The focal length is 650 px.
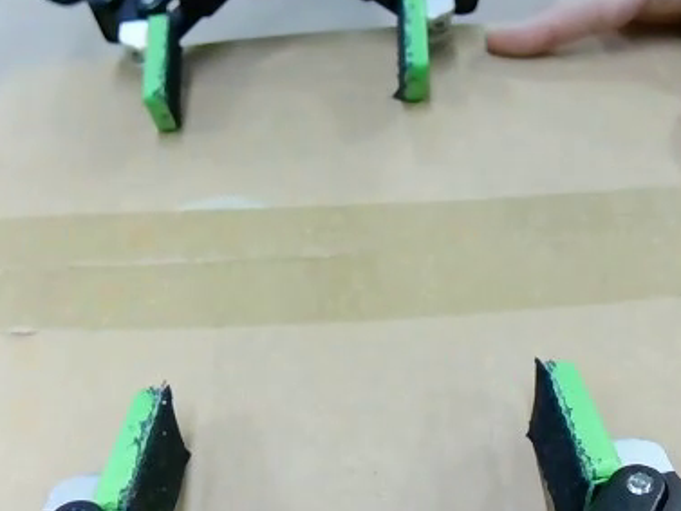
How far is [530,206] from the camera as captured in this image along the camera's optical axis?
179 mm

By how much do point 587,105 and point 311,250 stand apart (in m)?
0.115

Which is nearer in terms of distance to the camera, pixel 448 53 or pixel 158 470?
pixel 158 470

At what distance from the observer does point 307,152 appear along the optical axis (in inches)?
7.89

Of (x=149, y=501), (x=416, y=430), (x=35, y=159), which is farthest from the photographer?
(x=35, y=159)

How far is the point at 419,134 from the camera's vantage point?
0.662ft

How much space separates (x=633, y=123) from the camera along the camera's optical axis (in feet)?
0.683

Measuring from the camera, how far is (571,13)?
23.4 cm

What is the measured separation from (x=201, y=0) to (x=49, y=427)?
173 mm

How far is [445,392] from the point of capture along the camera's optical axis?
0.144 m

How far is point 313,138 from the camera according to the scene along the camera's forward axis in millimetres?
204

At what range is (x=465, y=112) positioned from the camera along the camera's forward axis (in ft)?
0.690

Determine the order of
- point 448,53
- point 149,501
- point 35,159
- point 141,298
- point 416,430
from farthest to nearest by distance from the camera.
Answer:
point 448,53, point 35,159, point 141,298, point 416,430, point 149,501

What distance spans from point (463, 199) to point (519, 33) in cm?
9.4

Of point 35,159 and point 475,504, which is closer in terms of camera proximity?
point 475,504

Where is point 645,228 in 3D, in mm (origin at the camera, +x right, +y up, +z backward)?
(86, 7, -172)

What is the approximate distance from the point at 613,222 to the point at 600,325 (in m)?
0.037

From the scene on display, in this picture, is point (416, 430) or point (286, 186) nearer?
point (416, 430)

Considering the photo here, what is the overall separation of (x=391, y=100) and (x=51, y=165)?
0.117m

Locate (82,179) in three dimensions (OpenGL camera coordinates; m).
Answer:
(-0.083, 0.024, -0.200)

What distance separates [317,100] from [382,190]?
4.9 centimetres

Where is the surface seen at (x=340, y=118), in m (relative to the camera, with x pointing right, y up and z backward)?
(0.000, 0.044, -0.209)

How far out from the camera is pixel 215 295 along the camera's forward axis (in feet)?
0.550
